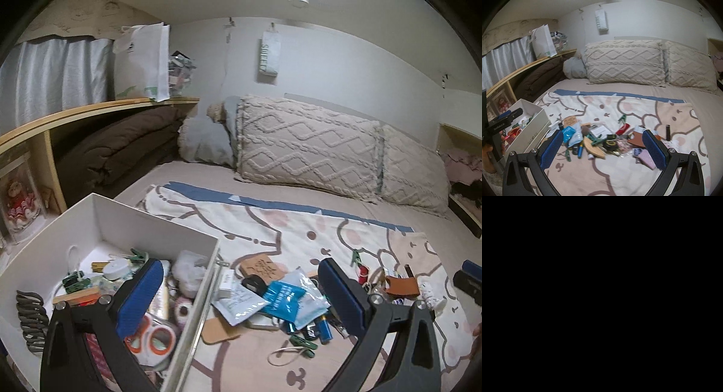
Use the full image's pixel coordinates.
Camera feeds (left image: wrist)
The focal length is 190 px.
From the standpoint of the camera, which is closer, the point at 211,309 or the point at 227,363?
the point at 227,363

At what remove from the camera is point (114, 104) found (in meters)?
0.438

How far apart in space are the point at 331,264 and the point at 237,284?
240mm

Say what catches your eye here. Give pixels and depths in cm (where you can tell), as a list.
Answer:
- blue packet (282,298): 26.0 cm
- wooden shelf (90,111)
- green clip (303,342): 20.6 cm
- white box (156,223): 26.3 cm

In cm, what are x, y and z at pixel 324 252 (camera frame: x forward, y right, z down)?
(40.0, 20.6, 10.8)

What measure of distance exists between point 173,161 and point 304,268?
73.5 centimetres

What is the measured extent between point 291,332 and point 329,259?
8.72 inches

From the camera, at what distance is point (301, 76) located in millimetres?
888

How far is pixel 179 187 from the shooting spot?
56.9cm

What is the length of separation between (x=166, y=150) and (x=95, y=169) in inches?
15.92

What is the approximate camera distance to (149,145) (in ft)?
1.989

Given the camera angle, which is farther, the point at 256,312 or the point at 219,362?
the point at 256,312

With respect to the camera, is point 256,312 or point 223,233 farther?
point 223,233

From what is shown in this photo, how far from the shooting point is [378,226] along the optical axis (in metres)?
0.433

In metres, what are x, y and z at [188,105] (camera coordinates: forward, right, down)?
(1.047, -0.327, -0.662)

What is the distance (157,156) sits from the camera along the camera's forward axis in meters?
0.698

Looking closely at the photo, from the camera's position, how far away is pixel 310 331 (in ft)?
0.750

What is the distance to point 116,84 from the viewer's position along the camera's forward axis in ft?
1.917
